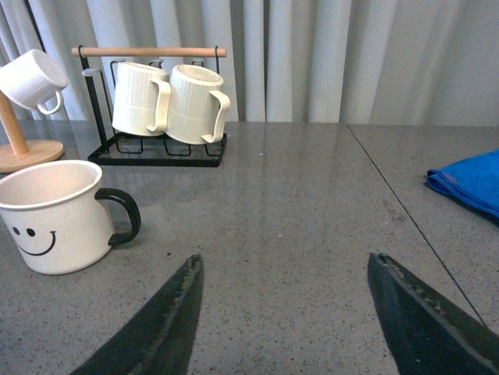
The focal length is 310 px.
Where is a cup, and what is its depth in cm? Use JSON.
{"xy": [55, 218], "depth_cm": 27.1}
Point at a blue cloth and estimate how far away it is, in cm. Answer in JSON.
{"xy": [468, 183], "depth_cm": 42.9}
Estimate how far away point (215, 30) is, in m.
0.65
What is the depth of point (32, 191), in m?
0.32
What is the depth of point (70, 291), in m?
0.29
